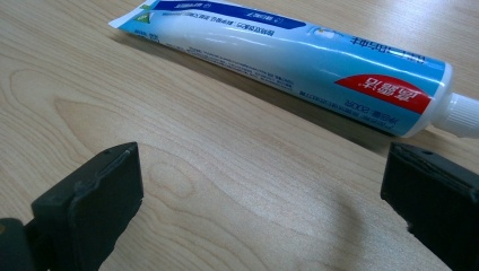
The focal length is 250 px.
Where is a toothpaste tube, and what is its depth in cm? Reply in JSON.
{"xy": [380, 84], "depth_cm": 10.7}
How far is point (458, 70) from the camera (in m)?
0.154
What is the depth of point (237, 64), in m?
0.136
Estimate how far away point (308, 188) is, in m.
0.115
